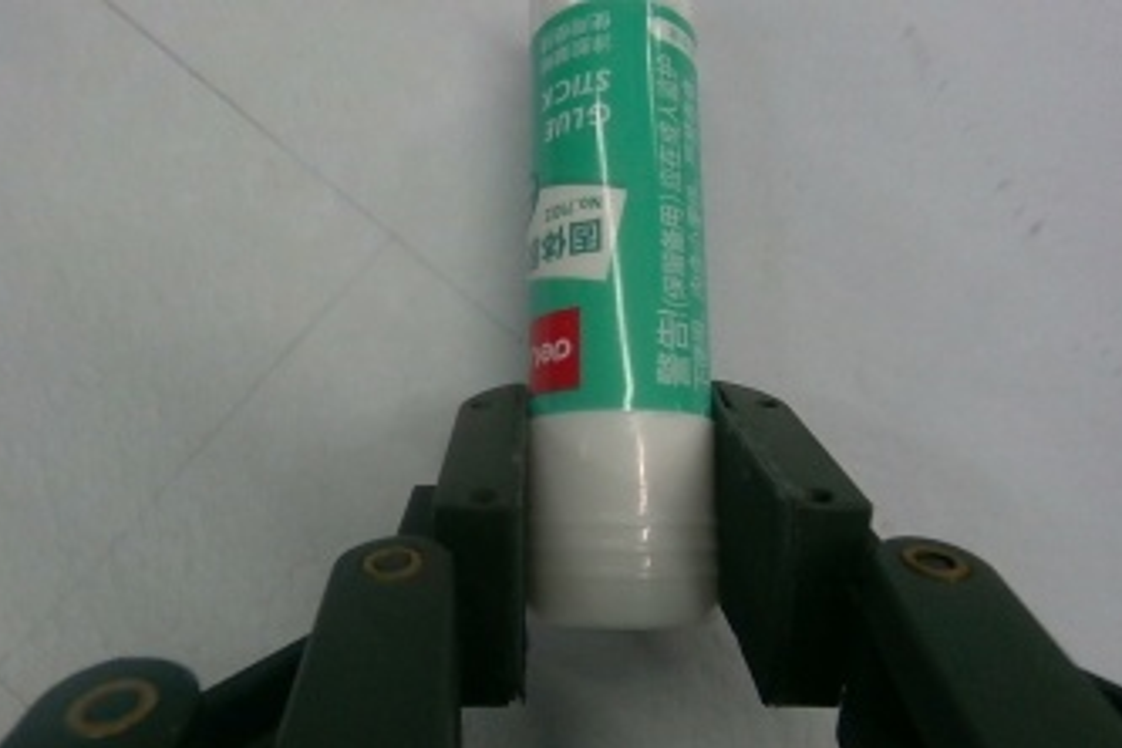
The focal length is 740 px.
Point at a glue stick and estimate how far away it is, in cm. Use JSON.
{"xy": [618, 368], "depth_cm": 8.6}
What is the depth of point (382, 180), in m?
0.125
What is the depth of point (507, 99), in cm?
12.7
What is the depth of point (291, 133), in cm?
12.7
